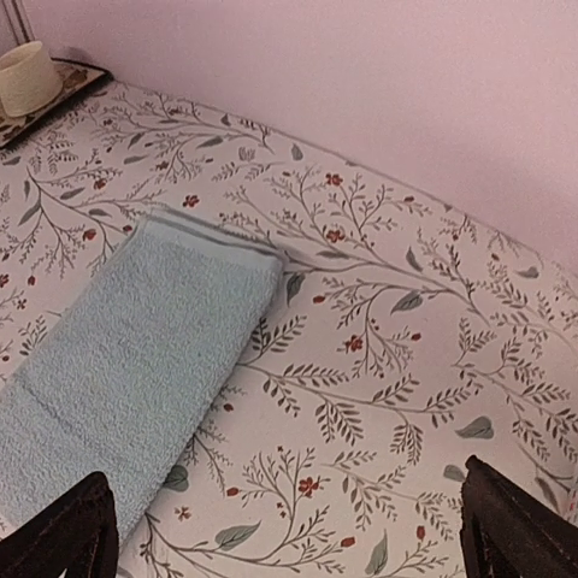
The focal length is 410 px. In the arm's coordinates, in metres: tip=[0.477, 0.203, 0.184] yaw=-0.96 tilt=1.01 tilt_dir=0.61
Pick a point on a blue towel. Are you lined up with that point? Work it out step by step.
Blue towel: at (119, 384)
Spot straight below the gripper: (291, 512)
Gap right in the picture: about -0.129 m
Gap up in the picture: about 0.091 m
Picture right, in the arm's axes = (cos(yaw), sin(yaw)) = (cos(-0.96), sin(-0.96)) = (0.574, -0.819)
Picture up, in the arm's axes = (-sin(yaw), cos(yaw)) = (0.819, 0.574)
Move = gap right * picture right + gap up * picture up = -0.129 * (0.574, -0.819) + 0.091 * (0.819, 0.574) = (0.000, 0.158) m
Goal = tip + move = (0.477, 0.203) + (0.000, 0.158) = (0.477, 0.361) m
Length of the move = sqrt(0.000^2 + 0.158^2) = 0.158 m
Lined up (within 0.02 m)? 0.158 >= 0.02, so no
